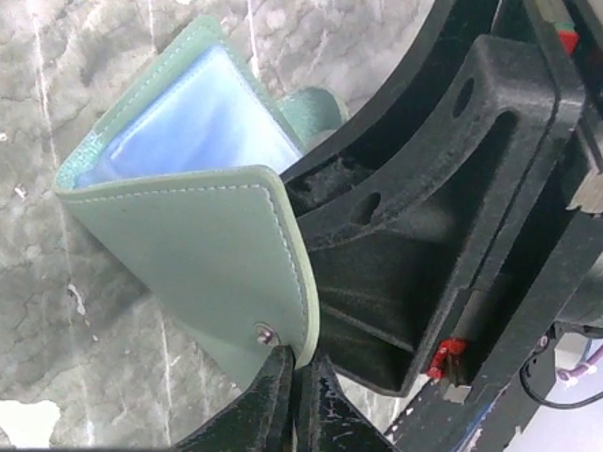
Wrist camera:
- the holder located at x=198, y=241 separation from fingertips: 4.9 cm
